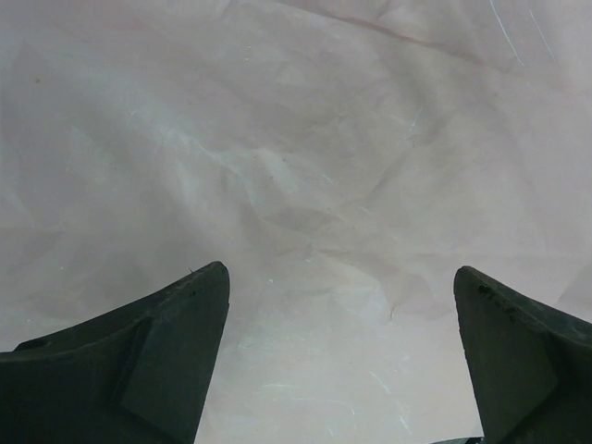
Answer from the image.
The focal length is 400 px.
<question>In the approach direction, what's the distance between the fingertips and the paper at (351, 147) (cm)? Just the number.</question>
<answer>11.1</answer>
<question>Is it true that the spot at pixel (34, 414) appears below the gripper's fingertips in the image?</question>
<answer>yes</answer>
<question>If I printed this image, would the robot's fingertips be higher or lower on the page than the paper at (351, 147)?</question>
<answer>lower</answer>
